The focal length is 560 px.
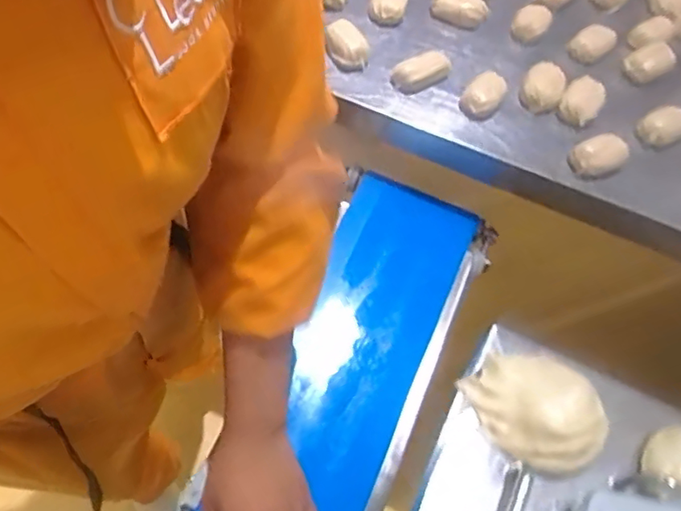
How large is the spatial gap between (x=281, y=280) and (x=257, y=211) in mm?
58

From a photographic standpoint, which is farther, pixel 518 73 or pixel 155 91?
pixel 518 73

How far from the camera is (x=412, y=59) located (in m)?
0.715

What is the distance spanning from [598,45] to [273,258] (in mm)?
617

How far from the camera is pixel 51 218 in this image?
0.637 feet

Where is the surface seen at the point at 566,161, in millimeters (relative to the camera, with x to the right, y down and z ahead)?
(250, -105, 685)

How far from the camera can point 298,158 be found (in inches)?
14.17

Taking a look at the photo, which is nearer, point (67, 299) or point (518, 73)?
point (67, 299)

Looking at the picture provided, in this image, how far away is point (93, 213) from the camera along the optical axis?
20.8cm

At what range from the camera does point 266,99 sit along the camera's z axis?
0.339m

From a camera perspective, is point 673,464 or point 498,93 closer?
point 673,464

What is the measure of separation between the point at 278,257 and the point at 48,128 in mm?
226

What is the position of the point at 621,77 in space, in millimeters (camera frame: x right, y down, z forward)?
(354, -227, 797)

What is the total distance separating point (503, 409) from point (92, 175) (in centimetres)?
32.0

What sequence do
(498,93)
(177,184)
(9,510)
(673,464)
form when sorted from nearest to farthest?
(177,184), (673,464), (498,93), (9,510)

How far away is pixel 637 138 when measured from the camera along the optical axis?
0.741m

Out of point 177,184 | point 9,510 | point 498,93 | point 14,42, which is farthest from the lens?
point 9,510

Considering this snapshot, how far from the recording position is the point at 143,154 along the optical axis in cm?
21.7

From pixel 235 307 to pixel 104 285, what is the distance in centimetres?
19.4

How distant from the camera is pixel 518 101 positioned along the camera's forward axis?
738 mm

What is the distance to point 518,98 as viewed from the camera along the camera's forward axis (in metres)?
0.737

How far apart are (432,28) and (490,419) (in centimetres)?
57.5

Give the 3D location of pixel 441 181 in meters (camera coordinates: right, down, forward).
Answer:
(0.130, -0.099, 0.790)
